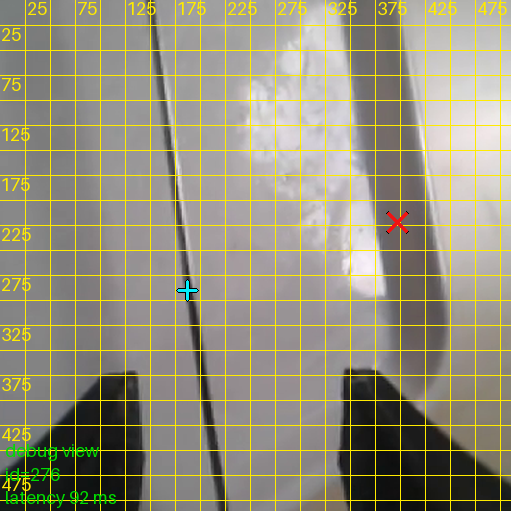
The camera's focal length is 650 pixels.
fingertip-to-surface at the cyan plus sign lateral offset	Left 13 mm
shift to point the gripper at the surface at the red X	Right 52 mm, then up 4 mm
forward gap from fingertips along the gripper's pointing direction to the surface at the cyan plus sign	49 mm
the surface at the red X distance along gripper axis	101 mm
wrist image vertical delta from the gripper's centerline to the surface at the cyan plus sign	Up 4 mm
